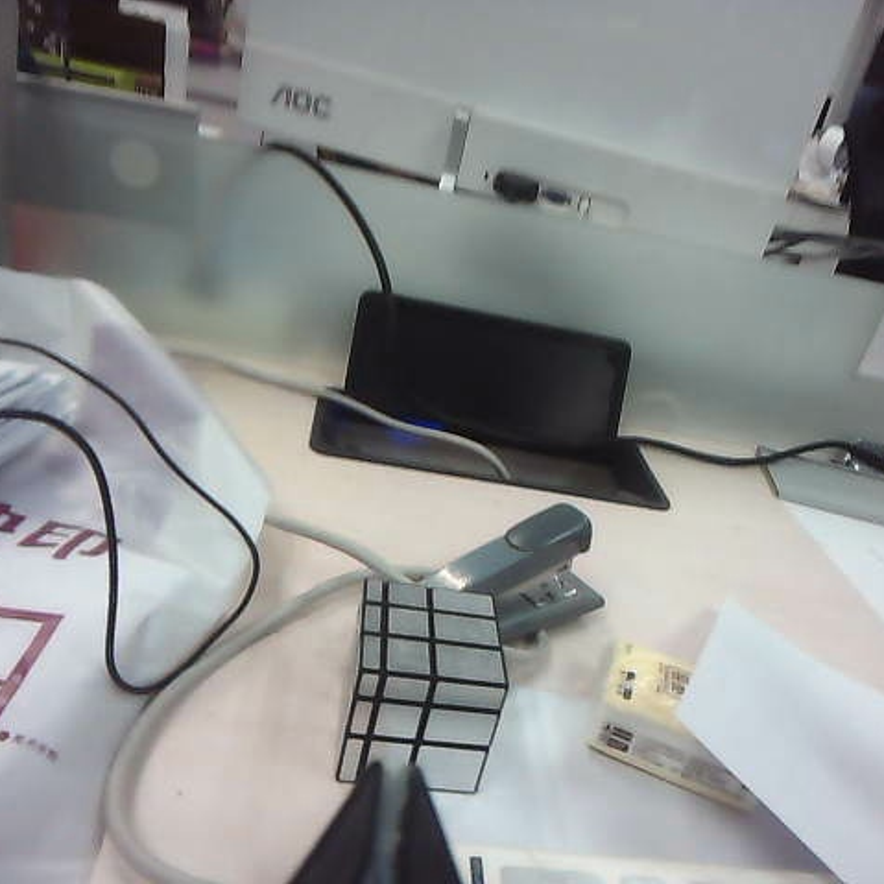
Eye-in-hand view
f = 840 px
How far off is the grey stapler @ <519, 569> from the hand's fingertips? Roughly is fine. approximately 32 centimetres
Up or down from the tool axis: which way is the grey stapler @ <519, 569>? down
